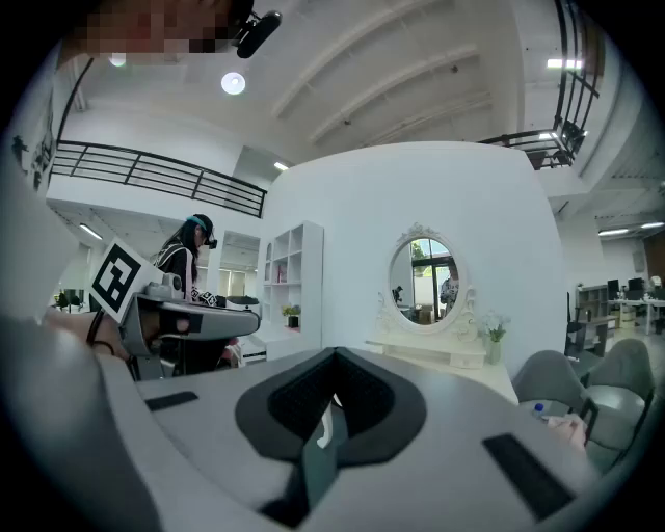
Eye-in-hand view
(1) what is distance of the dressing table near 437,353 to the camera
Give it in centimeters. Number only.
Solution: 75
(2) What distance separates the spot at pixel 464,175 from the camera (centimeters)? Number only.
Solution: 78
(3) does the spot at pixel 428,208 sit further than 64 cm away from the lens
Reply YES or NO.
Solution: YES
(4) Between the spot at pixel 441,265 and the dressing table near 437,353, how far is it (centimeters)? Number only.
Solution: 53
